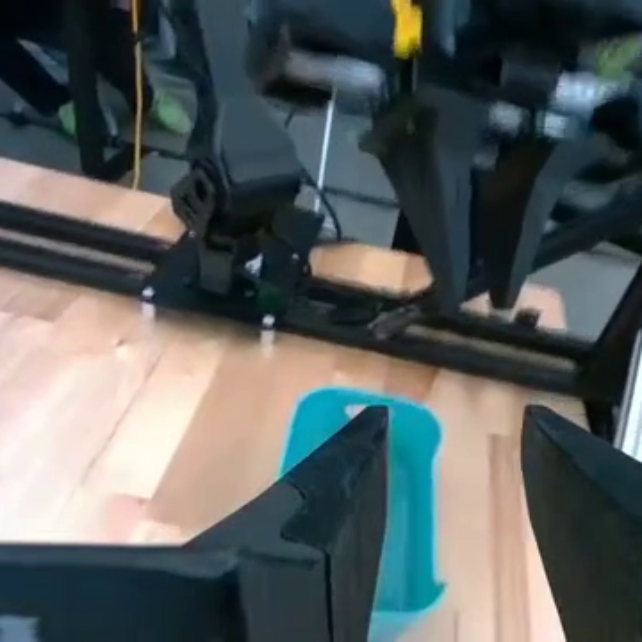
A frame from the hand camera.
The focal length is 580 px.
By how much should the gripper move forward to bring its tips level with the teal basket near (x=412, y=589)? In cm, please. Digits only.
19.0

